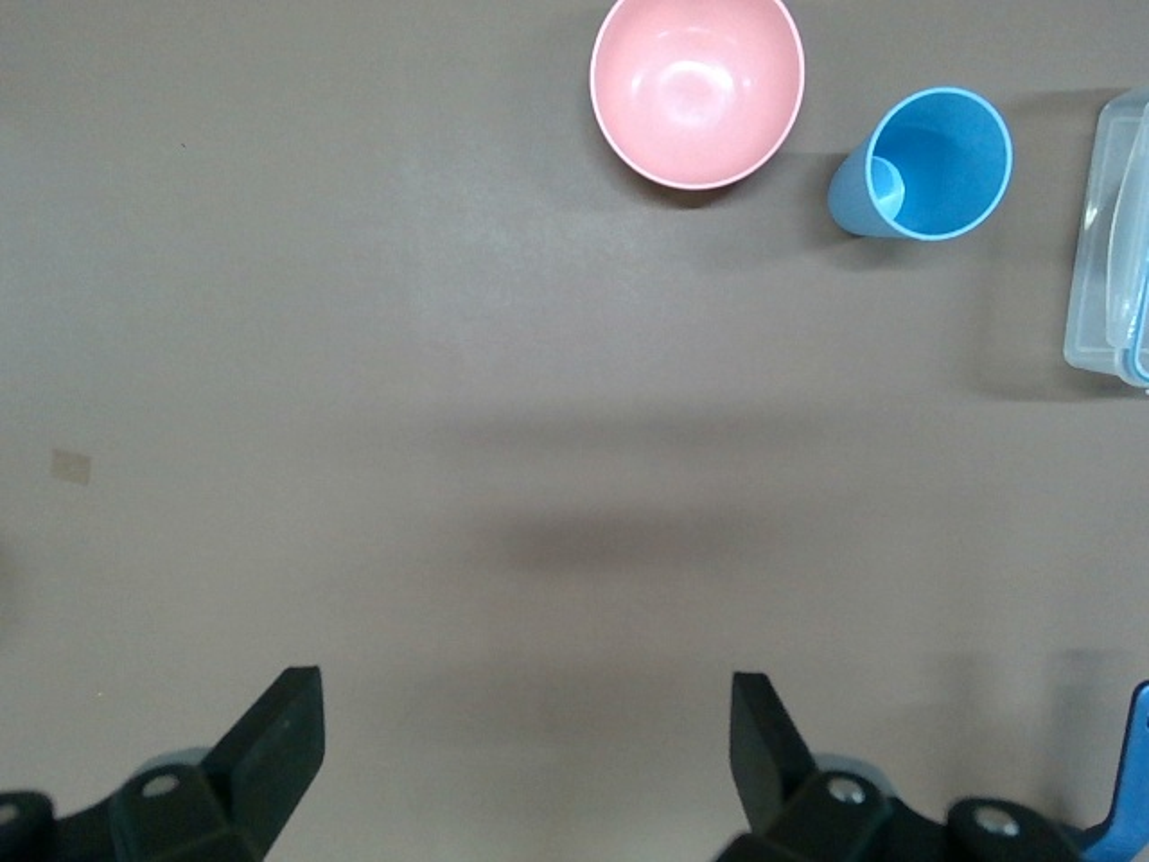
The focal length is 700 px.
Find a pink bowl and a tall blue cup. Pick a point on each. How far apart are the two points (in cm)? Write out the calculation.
Pink bowl: at (695, 79), depth ≈ 46.9 cm
Tall blue cup: at (927, 178), depth ≈ 46.3 cm
Gap in the image plane ≈ 16.9 cm
Depth gap = 46.9 − 46.3 = 0.6 cm
Total distance = √(gap in the image plane² + depth gap²) = √(16.9² + 0.6²) = 16.9 cm
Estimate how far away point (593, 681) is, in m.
0.56
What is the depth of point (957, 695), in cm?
56.1
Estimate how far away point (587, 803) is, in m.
0.58
